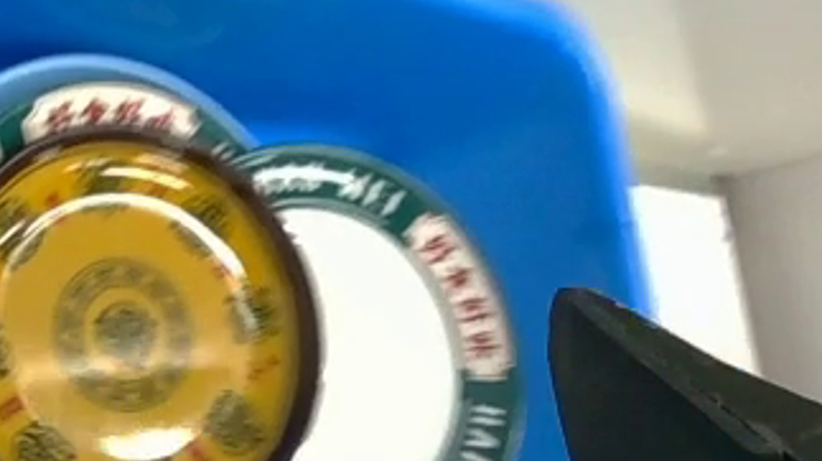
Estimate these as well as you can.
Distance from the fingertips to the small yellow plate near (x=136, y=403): 0.20 m.
